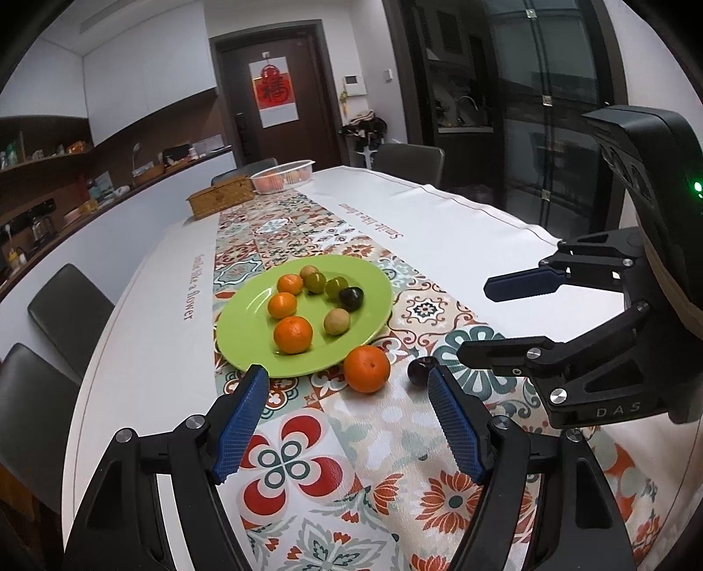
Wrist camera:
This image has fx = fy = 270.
**Question:** I need to know if the surface at 195,329 is closer than 0.58 m to the camera. Write 1 for yes and 0 for no.
**Answer:** 1

**Question:** Length of the straight line joining the surface at 478,125 and the round orange mandarin at 367,368? (in metres)
**Answer:** 3.255 m.

**Question:** Any idea how far the surface at 469,407 is from the surface at 195,329? (in metres)
**Answer:** 0.369 m.

**Question:** I'm trying to figure out if the surface at 355,106 or the round orange mandarin at 367,368 is closer to the camera. Which?
**Answer:** The round orange mandarin at 367,368.

**Question:** please estimate depth for the surface at 469,407
(in metres)
**Answer:** 0.082 m.

**Question:** How far is the surface at 355,106 away from the surface at 404,126? (in metres)
**Answer:** 0.583 m.

**Question:** Say how far the surface at 406,371 is from the surface at 245,87. (in metres)
**Answer:** 2.504 m.

**Question:** Please tell me the depth of the surface at 406,371 as seen from the camera. (in metres)
**Answer:** 0.237 m.

